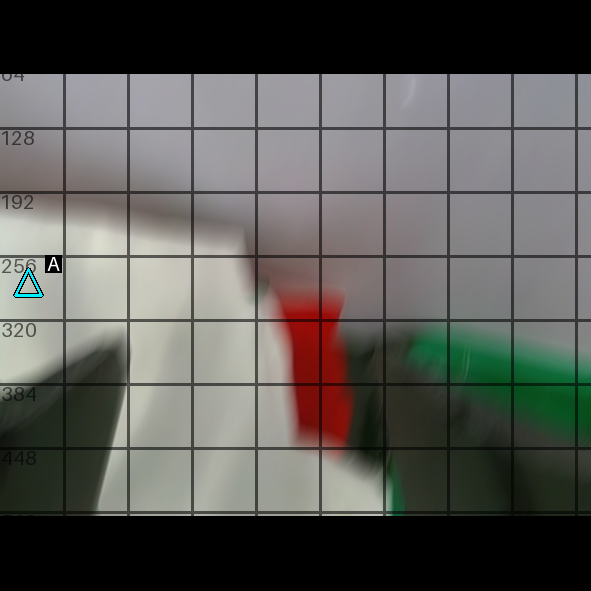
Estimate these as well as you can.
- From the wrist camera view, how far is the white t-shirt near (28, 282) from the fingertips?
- Looks like 88 mm.
